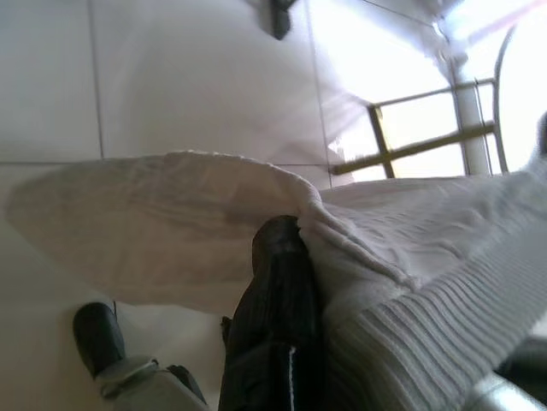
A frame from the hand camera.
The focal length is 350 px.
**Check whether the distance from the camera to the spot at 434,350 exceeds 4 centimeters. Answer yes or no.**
Yes.

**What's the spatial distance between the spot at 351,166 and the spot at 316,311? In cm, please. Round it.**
92 centimeters.

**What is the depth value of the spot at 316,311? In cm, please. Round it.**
7 centimeters.

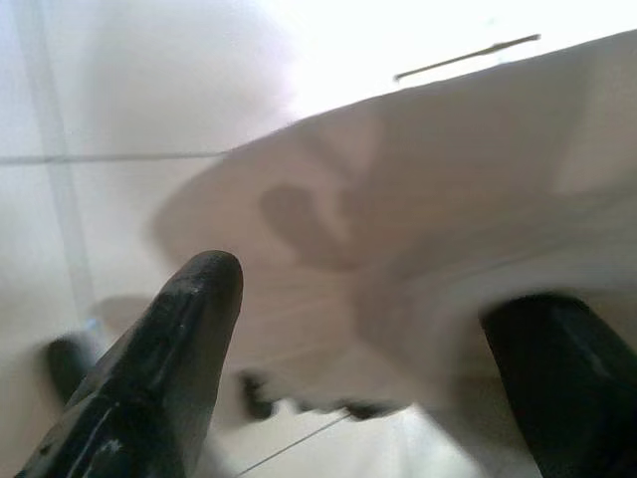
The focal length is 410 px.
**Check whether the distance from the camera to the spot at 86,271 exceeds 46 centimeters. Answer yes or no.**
Yes.

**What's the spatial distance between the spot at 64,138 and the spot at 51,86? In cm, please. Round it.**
8 centimeters.

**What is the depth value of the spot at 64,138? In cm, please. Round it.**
57 centimeters.

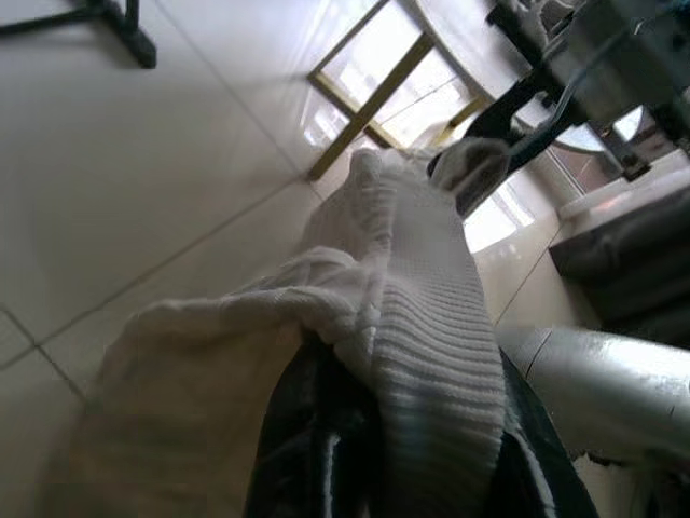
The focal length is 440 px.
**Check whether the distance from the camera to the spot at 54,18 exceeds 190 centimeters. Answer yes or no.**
No.

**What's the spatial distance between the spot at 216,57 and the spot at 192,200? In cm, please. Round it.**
34 centimeters.

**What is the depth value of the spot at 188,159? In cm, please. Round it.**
83 centimeters.

